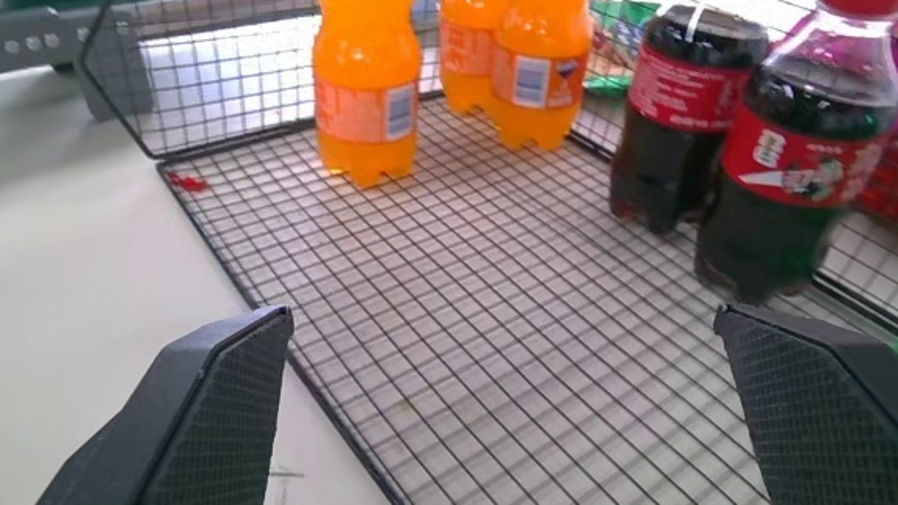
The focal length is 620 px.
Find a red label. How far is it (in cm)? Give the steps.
Pixel: (787, 167)
Edges: (791, 203), (806, 135)
Size in pixels = sqrt((806 - 791)^2 + (203 - 135)^2) = 70 px
True size ≈ 3.0 cm
Depth = focal length * true size / size in pixels = 620 * 3.0 / 70 = 26.6 cm
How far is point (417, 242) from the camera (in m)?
0.349
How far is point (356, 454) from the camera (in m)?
0.243
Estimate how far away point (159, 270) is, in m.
0.314
